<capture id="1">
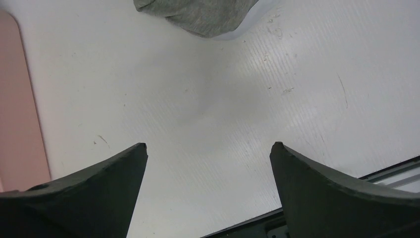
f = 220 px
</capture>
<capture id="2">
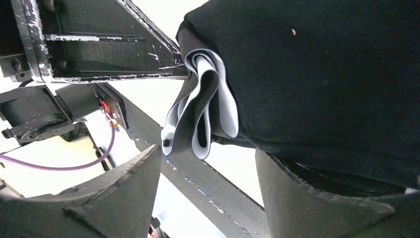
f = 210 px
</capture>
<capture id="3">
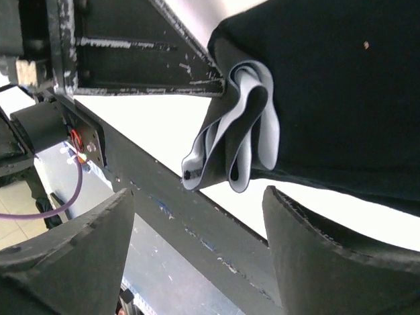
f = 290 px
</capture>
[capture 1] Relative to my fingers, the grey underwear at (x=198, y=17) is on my left.
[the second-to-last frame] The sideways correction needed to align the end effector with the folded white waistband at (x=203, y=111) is 3 millimeters to the left.
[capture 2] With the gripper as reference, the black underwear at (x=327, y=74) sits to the right.
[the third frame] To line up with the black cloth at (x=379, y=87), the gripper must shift right.
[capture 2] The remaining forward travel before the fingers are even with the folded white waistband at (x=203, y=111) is 7 millimeters.
